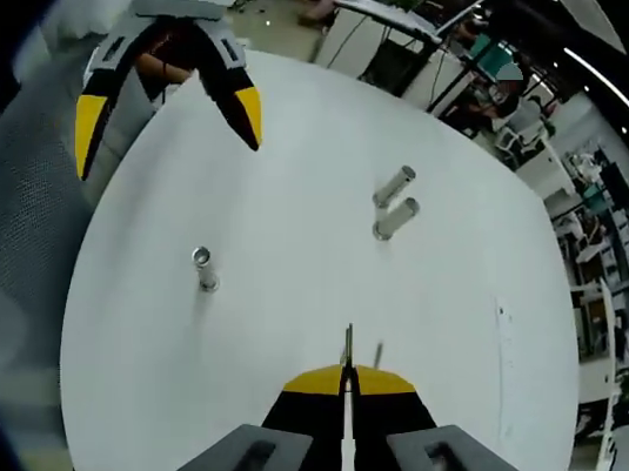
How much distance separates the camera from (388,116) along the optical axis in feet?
1.435

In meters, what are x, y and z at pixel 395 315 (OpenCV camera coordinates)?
(0.088, 0.087, 0.251)

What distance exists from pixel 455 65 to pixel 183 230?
2.065 metres

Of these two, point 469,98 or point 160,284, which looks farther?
point 469,98

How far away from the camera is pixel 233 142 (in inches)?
11.28

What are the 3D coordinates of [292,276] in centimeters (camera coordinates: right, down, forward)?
(-2.2, 3.9, 23.5)

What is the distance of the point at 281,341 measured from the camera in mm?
204

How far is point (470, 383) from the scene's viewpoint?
0.239 m

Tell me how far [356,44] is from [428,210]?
5.823ft

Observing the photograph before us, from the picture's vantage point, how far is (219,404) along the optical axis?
0.161 meters

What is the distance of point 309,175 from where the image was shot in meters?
0.299

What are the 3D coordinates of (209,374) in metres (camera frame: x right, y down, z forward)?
(-0.091, 0.113, 0.171)

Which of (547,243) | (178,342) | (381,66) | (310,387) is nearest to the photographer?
(310,387)

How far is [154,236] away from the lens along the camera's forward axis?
0.679ft

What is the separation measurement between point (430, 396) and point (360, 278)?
0.164m

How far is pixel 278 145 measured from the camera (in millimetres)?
306

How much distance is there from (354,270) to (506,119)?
235.4cm

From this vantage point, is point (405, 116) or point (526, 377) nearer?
point (526, 377)

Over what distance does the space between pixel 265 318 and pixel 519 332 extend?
437 millimetres

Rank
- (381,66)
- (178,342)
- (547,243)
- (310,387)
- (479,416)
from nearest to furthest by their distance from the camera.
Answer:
1. (310,387)
2. (178,342)
3. (479,416)
4. (547,243)
5. (381,66)

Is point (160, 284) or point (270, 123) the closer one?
point (160, 284)

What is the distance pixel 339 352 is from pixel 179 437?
0.173m

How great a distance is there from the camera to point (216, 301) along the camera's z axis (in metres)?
0.202
